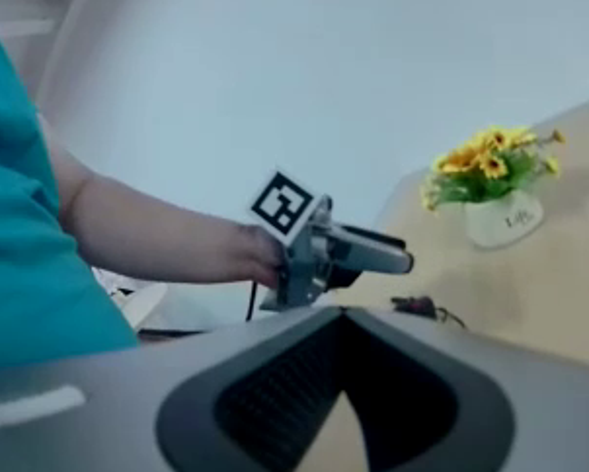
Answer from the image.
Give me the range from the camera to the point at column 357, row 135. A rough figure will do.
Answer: 102 cm
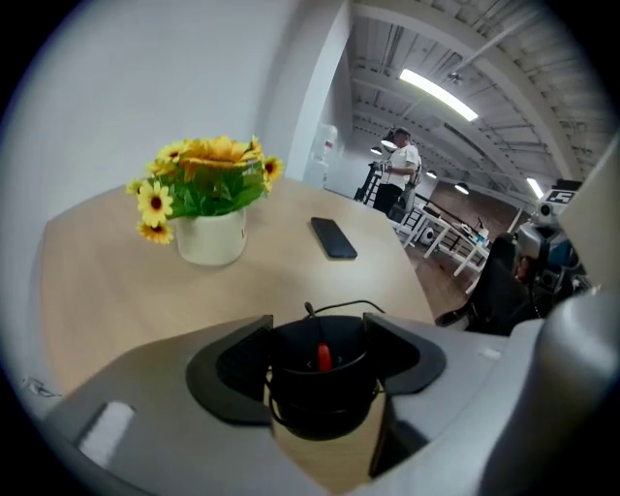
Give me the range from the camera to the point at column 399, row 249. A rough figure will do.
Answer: 43 cm
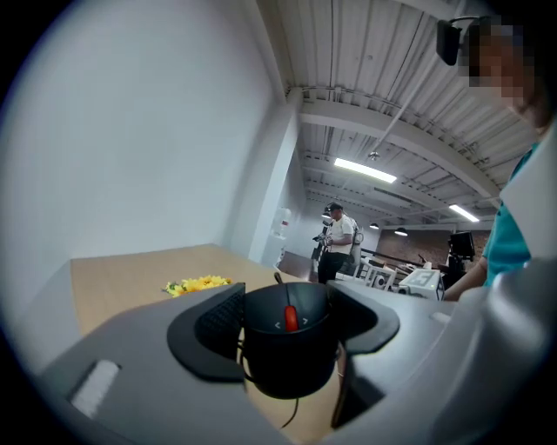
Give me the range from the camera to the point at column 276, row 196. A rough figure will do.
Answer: 164 cm
